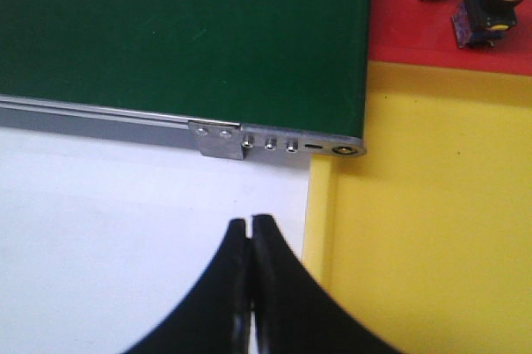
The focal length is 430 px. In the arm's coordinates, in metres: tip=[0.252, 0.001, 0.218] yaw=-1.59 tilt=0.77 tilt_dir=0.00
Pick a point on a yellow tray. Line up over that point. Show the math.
Yellow tray: at (419, 224)
Spot straight below the gripper: (264, 294)
Gap right in the picture ≈ 0.112 m
Gap up in the picture ≈ 0.045 m
Picture right, in the arm's axes = (cos(yaw), sin(yaw)) = (cos(-1.59), sin(-1.59)) = (-0.019, -1.000)
Picture up, in the arm's axes = (-sin(yaw), cos(yaw)) = (1.000, -0.019)
Move = gap right × picture right + gap up × picture up = 0.112 × (-0.019, -1.000) + 0.045 × (1.000, -0.019) = (0.043, -0.113) m
New position = tip + move = (0.252, 0.001) + (0.043, -0.113) = (0.295, -0.112) m
Length of the move = √(0.043² + (-0.113)²) = 0.121 m
Lined up already (within 0.02 m)? 0.121 ≥ 0.02, so no
